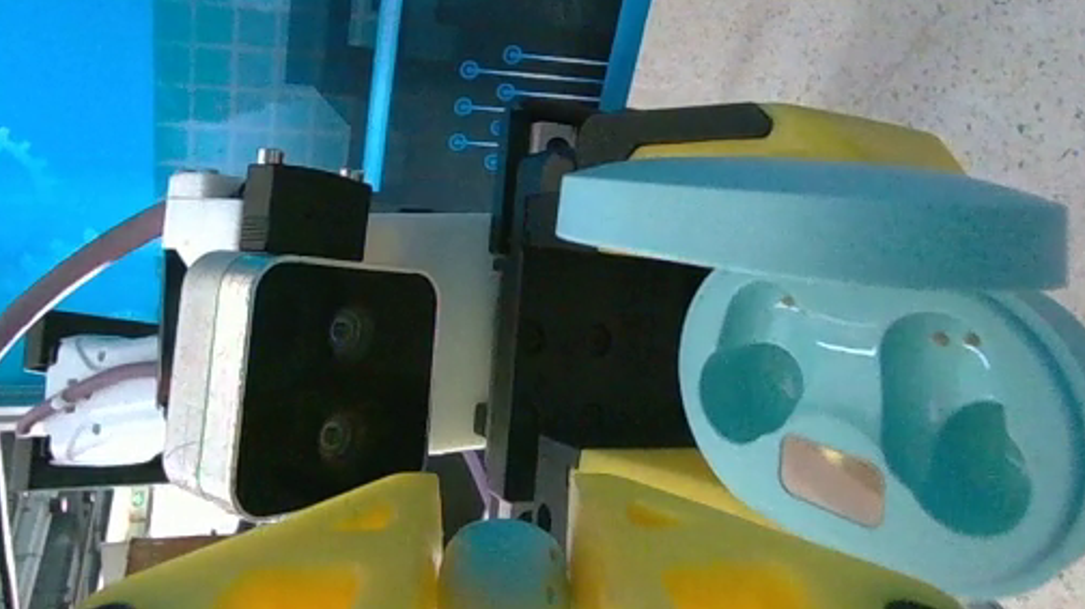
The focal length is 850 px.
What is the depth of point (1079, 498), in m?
0.086
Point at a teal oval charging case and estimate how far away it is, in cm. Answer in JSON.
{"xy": [892, 397], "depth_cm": 10.3}
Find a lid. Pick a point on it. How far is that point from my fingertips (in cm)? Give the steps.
Where the fingertips would meet: pixel (504, 513), depth ≈ 9.3 cm
Lid: pixel (829, 222), depth ≈ 7.5 cm
Ahead = object depth - fingertip depth = 7.5 - 9.3 = -1.8 cm
Right of the fingertips ≈ 2.9 cm
Down from the fingertips ≈ -3.3 cm
Total distance = sqrt(ahead^2 + right^2 + down^2) = sqrt((-1.8)^2 + 2.9^2 + (-3.3)^2) = 4.7 cm
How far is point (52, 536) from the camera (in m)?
6.912
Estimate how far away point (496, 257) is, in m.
0.187
